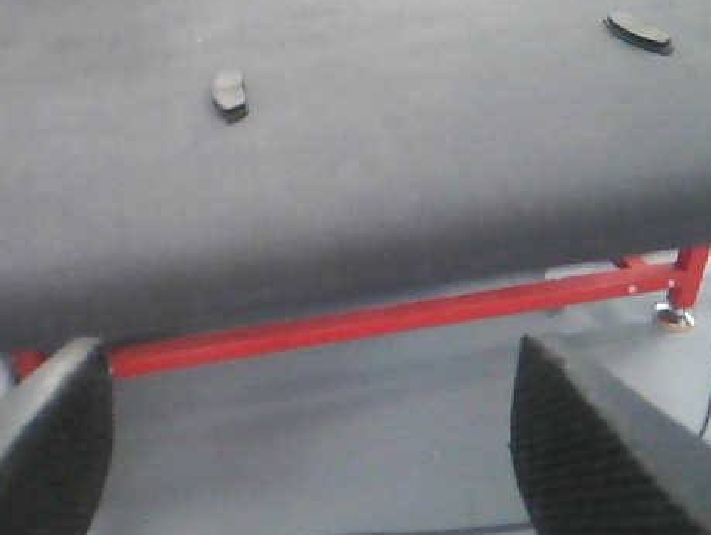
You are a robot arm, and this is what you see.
What's the 3D distance the spot at 401,410 to the spot at 459,202?
=> approx. 2.9 ft
What's the 3D distance the spot at 504,405 to the spot at 333,8?
=> approx. 2.7 ft
What's the 3D distance the spot at 694,358 to the spot at 316,341?
=> approx. 2.5 ft
Depth check: which is nearer the camera, the spot at 316,341 or the spot at 333,8?
=> the spot at 333,8
Depth-wise, the spot at 459,202 or the spot at 694,358: which comes first?
=> the spot at 459,202
The spot at 504,405 is how far from the camera?
=> approx. 4.8 ft
